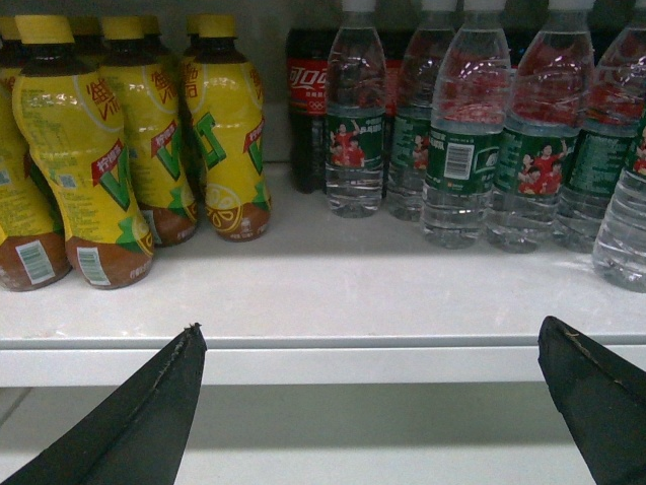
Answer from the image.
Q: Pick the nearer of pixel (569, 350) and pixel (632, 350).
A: pixel (569, 350)
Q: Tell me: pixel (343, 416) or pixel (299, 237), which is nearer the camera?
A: pixel (299, 237)
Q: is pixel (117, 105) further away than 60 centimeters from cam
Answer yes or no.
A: no
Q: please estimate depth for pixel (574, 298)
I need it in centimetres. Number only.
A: 33.2
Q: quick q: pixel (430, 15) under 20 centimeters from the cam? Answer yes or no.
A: no
